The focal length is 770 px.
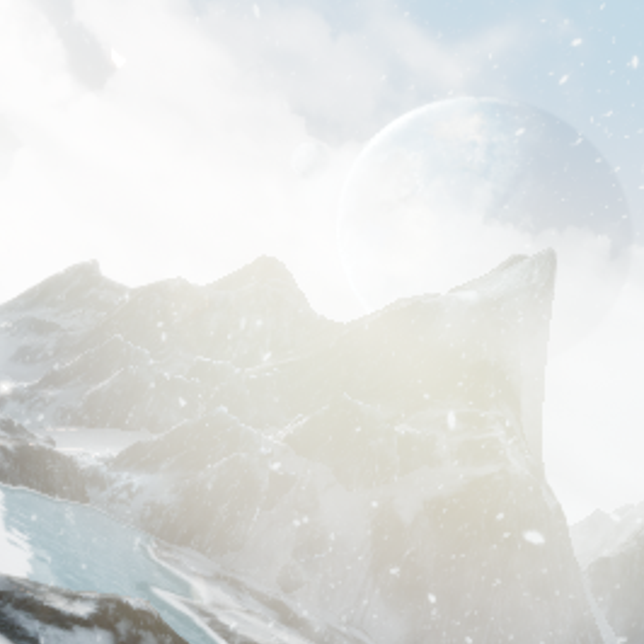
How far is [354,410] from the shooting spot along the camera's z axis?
142 feet

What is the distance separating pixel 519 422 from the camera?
55.8 m

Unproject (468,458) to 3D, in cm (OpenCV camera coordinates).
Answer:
(854, 800, 4630)

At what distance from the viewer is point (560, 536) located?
137ft

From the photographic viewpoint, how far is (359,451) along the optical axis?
41.5 m

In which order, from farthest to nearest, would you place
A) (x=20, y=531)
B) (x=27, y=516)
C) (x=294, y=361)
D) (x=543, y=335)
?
1. (x=543, y=335)
2. (x=294, y=361)
3. (x=27, y=516)
4. (x=20, y=531)

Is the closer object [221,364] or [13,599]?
[13,599]

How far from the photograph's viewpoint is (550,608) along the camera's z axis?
124 ft

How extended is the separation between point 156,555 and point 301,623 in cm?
526

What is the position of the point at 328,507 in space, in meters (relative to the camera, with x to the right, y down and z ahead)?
(0.24, 8.88, 37.83)

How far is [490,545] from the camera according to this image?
1499 inches

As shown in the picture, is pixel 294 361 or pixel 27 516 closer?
pixel 27 516

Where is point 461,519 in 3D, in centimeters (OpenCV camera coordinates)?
(681, 969, 3898)

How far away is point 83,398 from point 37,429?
442cm

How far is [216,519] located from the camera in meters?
33.3

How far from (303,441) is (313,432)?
0.77 meters

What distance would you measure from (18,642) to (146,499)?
21750mm

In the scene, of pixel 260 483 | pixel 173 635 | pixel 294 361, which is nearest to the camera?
pixel 173 635

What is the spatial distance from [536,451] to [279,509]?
108 ft

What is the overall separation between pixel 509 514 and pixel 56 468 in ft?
74.1

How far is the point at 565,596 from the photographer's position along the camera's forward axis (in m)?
39.1

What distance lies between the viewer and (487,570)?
37.0m
